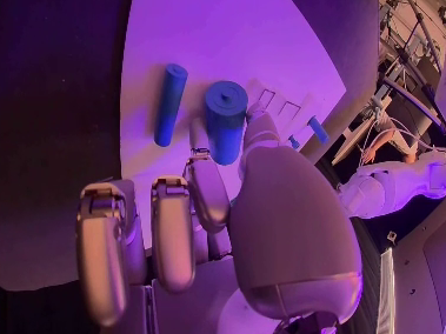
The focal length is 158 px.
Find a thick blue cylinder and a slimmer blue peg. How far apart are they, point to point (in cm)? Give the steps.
Thick blue cylinder: pixel (226, 120), depth ≈ 11.7 cm
Slimmer blue peg: pixel (170, 102), depth ≈ 10.1 cm
Difference in the image plane ≈ 3.9 cm
Depth difference = 11.7 − 10.1 = 1.6 cm
Straight-line distance = √(difference in the image plane² + depth difference²) = √(3.9² + 1.6²) = 4.2 cm
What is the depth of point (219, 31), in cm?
9.4
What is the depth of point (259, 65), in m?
0.13
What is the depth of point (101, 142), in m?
0.10
